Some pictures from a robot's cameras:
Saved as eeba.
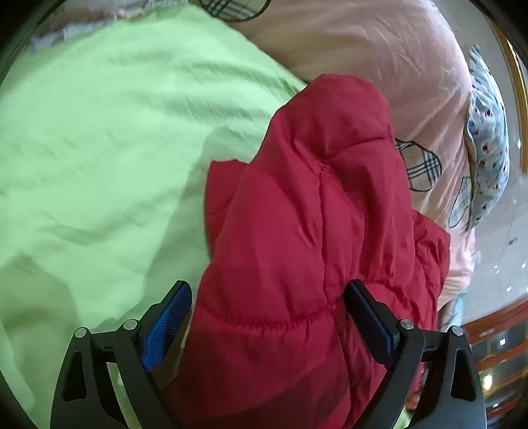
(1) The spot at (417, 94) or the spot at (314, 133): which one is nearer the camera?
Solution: the spot at (314, 133)
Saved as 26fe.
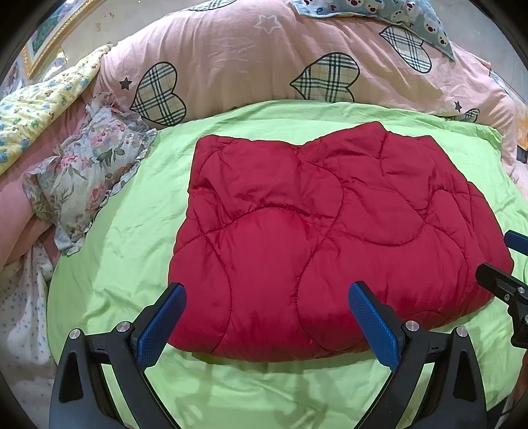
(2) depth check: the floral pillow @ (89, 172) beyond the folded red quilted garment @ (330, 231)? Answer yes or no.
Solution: yes
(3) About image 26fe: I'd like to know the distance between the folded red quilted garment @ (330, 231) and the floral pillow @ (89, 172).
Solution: about 54.8 cm
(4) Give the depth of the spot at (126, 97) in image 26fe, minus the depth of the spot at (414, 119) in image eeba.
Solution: 16.1 cm
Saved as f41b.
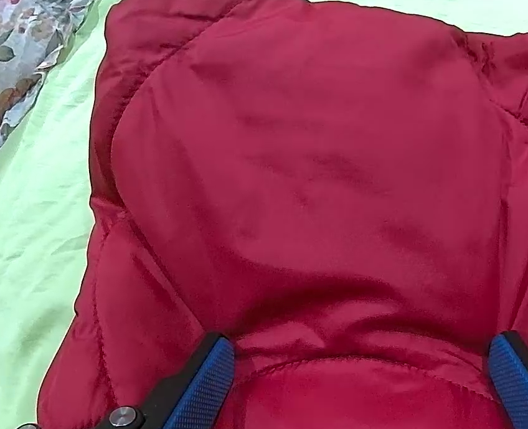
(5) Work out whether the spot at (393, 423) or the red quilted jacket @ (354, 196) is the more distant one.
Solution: the red quilted jacket @ (354, 196)
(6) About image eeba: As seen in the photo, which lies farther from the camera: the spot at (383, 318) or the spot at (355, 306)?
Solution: the spot at (355, 306)
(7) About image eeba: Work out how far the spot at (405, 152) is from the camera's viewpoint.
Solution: about 31.3 cm
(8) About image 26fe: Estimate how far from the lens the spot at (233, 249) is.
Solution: about 20.2 cm
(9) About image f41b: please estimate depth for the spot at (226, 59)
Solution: about 13.3 cm
